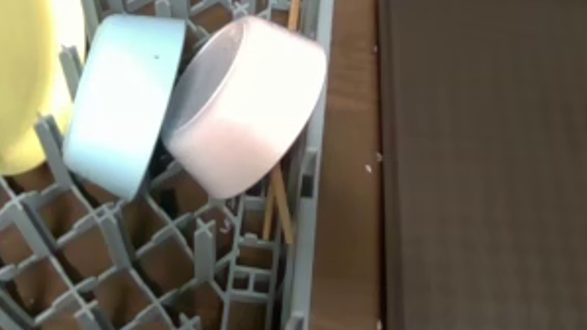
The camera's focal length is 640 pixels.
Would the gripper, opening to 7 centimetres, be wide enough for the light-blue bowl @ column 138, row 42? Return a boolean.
true

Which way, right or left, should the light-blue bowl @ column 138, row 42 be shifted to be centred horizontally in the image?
right

